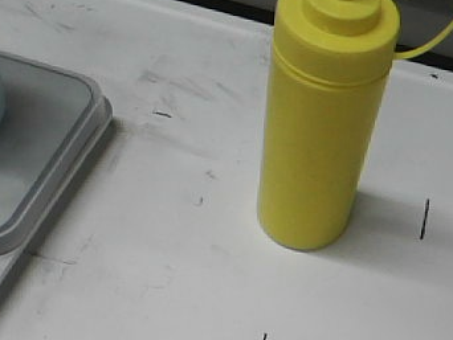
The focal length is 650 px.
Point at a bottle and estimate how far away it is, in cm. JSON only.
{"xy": [337, 24], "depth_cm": 30.3}
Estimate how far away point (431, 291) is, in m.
0.436
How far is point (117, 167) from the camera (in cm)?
45.6
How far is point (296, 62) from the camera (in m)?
0.314
